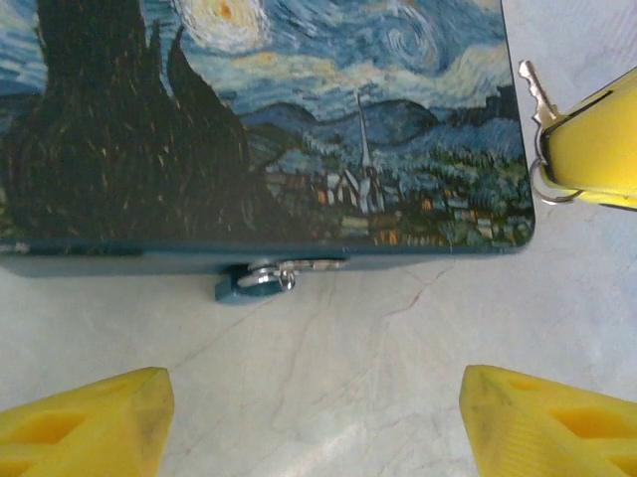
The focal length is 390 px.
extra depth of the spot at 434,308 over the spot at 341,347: 29 millimeters
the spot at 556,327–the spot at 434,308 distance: 107 millimeters
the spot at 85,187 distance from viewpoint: 75 millimeters
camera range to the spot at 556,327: 253 millimeters
